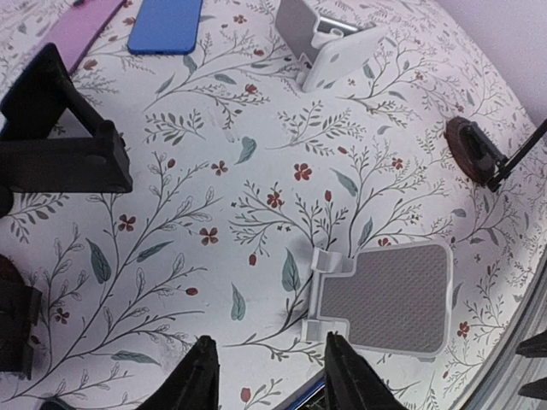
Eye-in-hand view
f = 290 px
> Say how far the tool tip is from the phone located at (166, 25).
About 12.1 inches.
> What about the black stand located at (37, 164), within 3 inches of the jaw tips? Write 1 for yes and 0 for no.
0
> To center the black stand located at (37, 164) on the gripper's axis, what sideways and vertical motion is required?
5.8 inches left, 1.8 inches up.
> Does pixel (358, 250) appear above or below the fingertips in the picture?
Above.
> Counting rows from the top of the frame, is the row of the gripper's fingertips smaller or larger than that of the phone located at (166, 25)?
Larger.
